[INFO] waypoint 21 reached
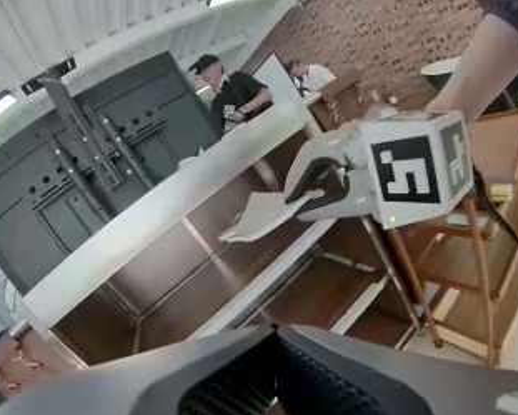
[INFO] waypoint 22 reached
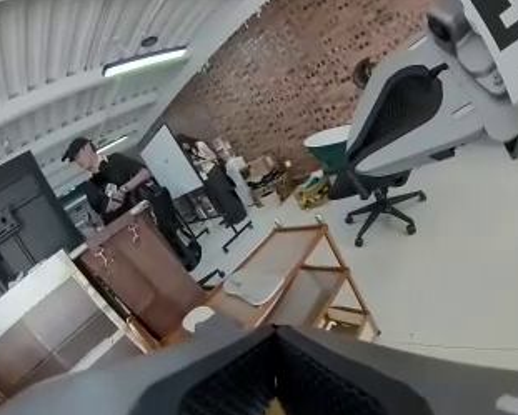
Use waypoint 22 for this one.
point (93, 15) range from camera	2051 mm
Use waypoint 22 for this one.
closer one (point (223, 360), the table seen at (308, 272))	Point (223, 360)
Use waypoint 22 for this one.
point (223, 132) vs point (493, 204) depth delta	3291 mm
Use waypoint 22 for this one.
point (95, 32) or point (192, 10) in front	Point (95, 32)
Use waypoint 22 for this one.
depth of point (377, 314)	1171 mm
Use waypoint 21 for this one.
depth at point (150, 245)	857 mm
